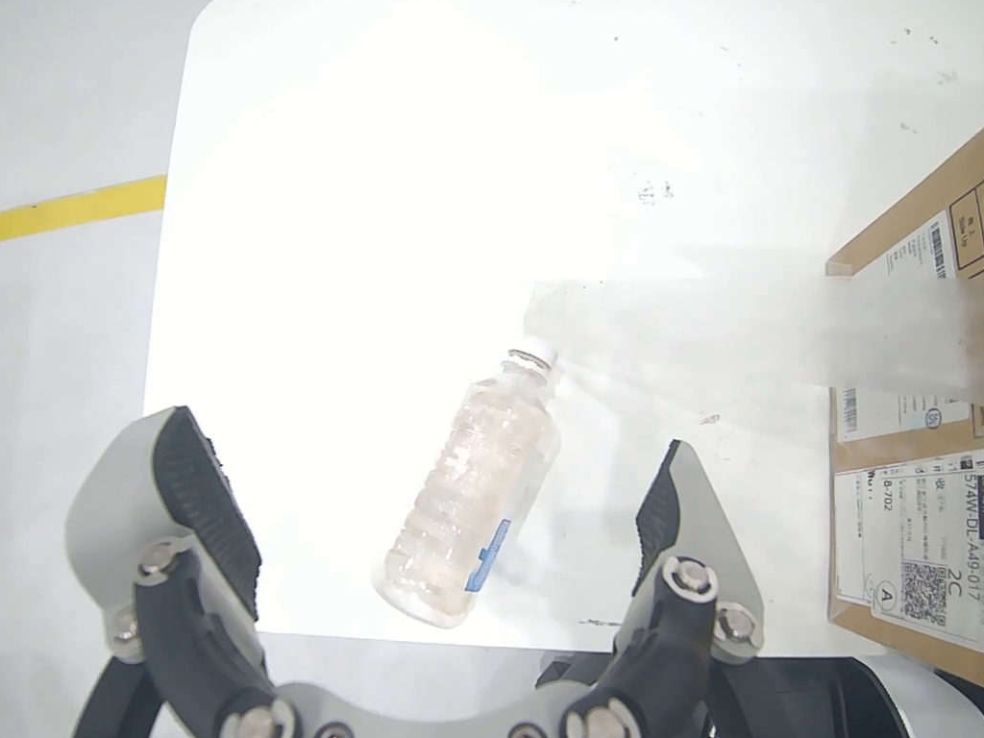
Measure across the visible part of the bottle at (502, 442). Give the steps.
Real size: about 17.9 cm
Edges: (415, 617), (550, 346)
Size in the image = sqrt((550 - 415)^2 + (617 - 346)^2) = 303 px
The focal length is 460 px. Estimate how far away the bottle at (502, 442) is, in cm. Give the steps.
Depth = focal length * real size / size in the image = 460 * 17.9 / 303 = 27.2 cm
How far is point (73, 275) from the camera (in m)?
1.163
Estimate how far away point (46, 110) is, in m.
1.276
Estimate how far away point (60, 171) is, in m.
1.228
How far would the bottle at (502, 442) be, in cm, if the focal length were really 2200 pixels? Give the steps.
Depth = focal length * real size / size in the image = 2200 * 17.9 / 303 = 130.0 cm
